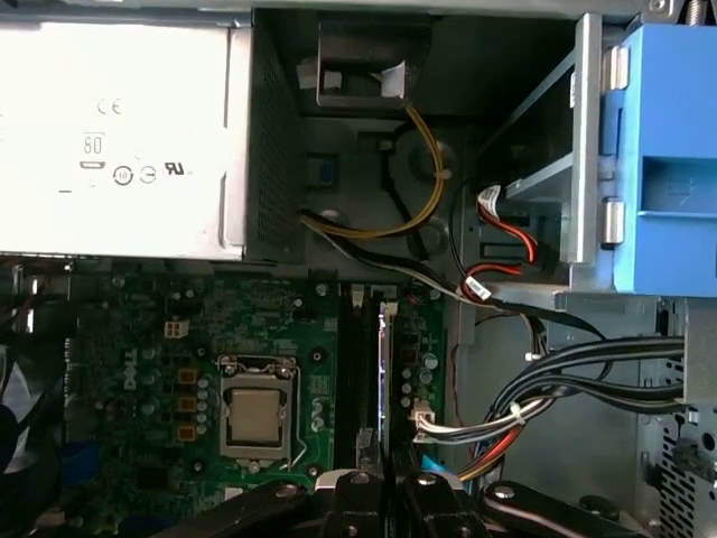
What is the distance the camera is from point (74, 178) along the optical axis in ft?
0.473

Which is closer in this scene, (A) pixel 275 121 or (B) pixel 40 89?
(B) pixel 40 89

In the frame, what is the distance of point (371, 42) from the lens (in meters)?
0.144

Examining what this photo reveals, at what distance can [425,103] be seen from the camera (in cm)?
25.8

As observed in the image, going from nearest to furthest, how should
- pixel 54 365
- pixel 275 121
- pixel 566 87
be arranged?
pixel 566 87, pixel 275 121, pixel 54 365

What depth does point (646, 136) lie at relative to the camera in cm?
13.2

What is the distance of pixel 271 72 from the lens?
6.88 inches

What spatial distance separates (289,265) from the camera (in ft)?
0.962

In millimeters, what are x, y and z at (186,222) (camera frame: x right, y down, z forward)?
(-55, -17, 144)

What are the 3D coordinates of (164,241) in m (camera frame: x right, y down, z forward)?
(-0.063, -0.011, 0.144)

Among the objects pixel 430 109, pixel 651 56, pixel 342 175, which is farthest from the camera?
pixel 342 175

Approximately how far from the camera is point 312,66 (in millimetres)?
200

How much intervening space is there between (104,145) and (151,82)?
2.6 cm

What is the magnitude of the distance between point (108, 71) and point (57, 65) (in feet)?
0.055

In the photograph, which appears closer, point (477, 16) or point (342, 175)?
point (477, 16)

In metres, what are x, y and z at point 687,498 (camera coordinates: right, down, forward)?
(0.203, 0.137, 0.270)

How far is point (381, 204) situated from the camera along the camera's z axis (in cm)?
29.6

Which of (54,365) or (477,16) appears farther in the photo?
(54,365)

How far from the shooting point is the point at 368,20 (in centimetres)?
14.2

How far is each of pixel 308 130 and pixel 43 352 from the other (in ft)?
0.657

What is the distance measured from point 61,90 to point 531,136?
0.181m

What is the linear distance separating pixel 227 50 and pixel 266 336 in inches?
7.19

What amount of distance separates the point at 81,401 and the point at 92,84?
0.222m
